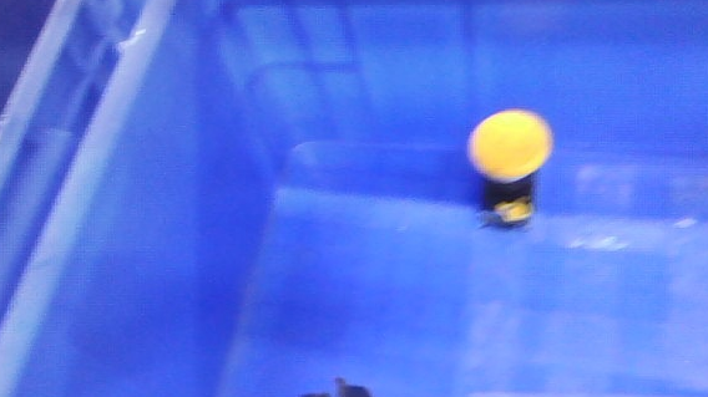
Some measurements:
<question>If the right half of the photo were blacked out, could you still see the part of the crate located at [218, 222]?
[A] yes
[B] no</question>
<answer>A</answer>
<question>Which edge of the photo, right or left, is the yellow cap located at [512, 141] nearer to?
[A] left
[B] right</question>
<answer>B</answer>
<question>Suppose the planner mirrors the frame horizontally. Which side, right or left, holds the crate located at [218, 222]?
[A] left
[B] right</question>
<answer>B</answer>
